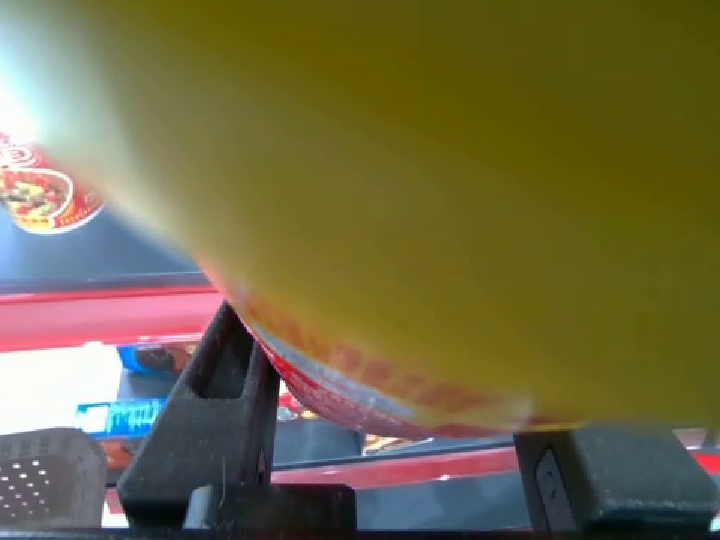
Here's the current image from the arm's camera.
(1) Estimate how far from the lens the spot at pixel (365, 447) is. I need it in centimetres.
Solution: It's 64.6 cm away.
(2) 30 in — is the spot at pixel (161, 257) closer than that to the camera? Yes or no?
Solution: Yes.
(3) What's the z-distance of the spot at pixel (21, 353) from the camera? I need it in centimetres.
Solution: Around 31.6 cm.
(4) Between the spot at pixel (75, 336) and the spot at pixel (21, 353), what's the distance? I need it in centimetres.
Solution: Close to 3.8 cm.
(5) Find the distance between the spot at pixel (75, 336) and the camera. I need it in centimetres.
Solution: Somewhere near 31.8 cm.
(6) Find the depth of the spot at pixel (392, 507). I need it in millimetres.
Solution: Looks like 673 mm.
